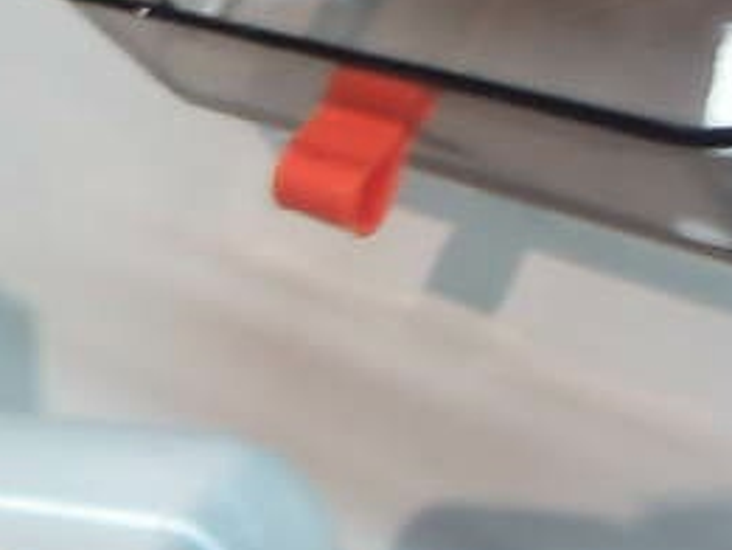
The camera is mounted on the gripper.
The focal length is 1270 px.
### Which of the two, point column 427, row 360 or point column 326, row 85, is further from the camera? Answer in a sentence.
Point column 427, row 360 is the more distant one.

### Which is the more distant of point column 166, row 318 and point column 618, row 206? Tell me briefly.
Point column 166, row 318, by depth.

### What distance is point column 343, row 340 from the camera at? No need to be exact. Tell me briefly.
About 26 centimetres from the camera.

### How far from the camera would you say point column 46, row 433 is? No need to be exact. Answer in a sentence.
That's 9 centimetres.

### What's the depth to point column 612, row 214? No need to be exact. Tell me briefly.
Around 19 centimetres.

